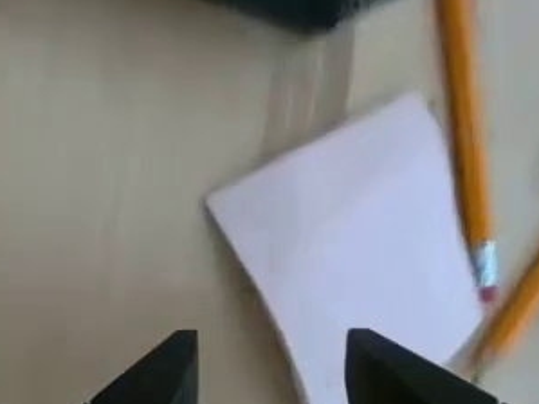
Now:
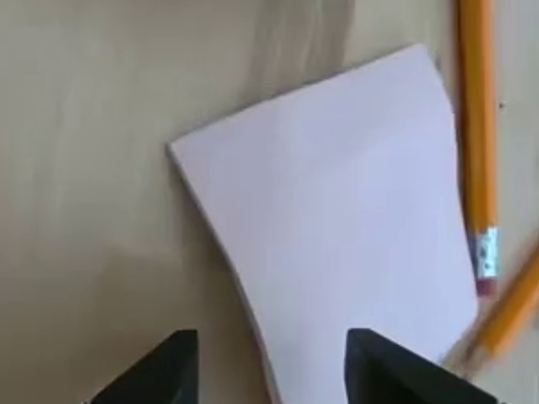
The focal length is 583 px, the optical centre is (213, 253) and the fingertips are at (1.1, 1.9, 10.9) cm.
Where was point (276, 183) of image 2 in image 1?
[293, 221]
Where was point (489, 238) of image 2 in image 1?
[486, 252]
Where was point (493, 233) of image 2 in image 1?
[491, 246]
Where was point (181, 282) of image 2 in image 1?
[219, 307]
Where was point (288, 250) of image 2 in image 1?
[306, 275]
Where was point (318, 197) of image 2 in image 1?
[328, 230]
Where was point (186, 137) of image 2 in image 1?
[220, 192]
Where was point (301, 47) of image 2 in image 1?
[308, 108]
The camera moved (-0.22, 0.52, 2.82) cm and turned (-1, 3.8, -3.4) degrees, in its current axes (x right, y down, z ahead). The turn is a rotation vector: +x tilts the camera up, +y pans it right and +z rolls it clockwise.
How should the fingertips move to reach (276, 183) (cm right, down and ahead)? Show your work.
In image 1: (293, 221)
Lens distortion: small
Without the rotation = (293, 221) rotated by (1, -3.8, 3.4) degrees = (256, 215)
Shift in y = 215 − 183 = 32 px
Pixels from centre = 215 − 253 = -38 px
Depth = (focal length × move down − pixels from centre × move ahead) / shift = (583 × 0.52 − (-38) × 2.82) / 32 = (303.16 − (-107.16)) / 32 = 410.32 / 32 = 12.8 cm
Right of the camera = (x − centre x) × depth / focal length = (276 − 213) × 12.8 / 583 = 1.4 cm
Down from the camera = (y − centre y) × depth / focal length = (183 − 253) × 12.8 / 583 = -1.5 cm
Offset = (right, down, depth) − fingertips = (1.4, -1.5, 12.8) − (1.1, 1.9, 10.9) = (0.3, -3.4, 1.9) cm
Between the fingers? no
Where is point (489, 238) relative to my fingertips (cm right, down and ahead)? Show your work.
In image 1: (486, 252)
Lens distortion: small
Without the rotation = (486, 252) rotated by (1, -3.8, 3.4) degrees = (440, 257)
Shift in x = 440 − 489 = -49 px
Pixels from centre = 440 − 213 = 227 px
Depth = (focal length × move right − pixels from centre × move ahead) / shift = (583 × (-0.22) − 227 × 2.82) / (-49) = (-128.26 − 640.14) / (-49) = -768.4 / (-49) = 15.7 cm
Right of the camera = (x − centre x) × depth / focal length = (489 − 213) × 15.7 / 583 = 7.4 cm
Down from the camera = (y − centre y) × depth / focal length = (238 − 253) × 15.7 / 583 = -0.4 cm
Offset = (right, down, depth) − fingertips = (7.4, -0.4, 15.7) − (1.1, 1.9, 10.9) = (6.3, -2.3, 4.8) cm
Between the fingers? no
